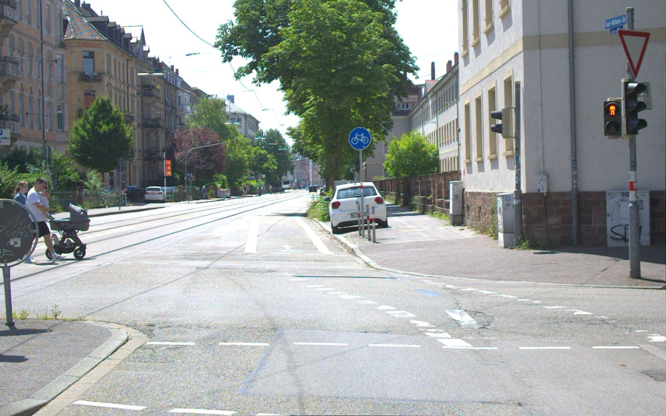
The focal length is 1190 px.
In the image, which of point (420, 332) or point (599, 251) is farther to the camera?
point (599, 251)

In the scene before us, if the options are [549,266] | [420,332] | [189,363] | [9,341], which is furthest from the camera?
[549,266]

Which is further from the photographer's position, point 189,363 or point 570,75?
point 570,75

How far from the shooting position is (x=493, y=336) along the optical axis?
12.2 meters

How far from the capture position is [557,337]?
12.0 metres

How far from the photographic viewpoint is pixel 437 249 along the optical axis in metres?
25.7

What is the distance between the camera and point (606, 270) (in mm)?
19664

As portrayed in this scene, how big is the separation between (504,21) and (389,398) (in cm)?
1960

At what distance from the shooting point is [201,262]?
2275 cm

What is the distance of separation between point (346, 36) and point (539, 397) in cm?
4285

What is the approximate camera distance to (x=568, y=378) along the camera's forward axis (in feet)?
31.5

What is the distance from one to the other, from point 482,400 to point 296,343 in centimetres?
302

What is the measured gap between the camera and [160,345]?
11.1m

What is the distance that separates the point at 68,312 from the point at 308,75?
50.2 meters

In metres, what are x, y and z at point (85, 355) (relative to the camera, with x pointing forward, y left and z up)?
(10.29, 2.12, -1.30)

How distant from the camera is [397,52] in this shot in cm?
6223

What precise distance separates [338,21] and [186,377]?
45562 millimetres

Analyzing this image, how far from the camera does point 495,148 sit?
29.6 meters

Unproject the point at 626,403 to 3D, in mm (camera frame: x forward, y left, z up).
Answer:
(8517, -2119, -1422)

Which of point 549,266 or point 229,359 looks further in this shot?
point 549,266

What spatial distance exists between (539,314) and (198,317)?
3904 mm

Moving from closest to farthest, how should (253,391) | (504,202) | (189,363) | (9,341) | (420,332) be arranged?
(253,391) < (189,363) < (9,341) < (420,332) < (504,202)

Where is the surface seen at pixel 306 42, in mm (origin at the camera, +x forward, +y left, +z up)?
(53063, 1065, 7138)
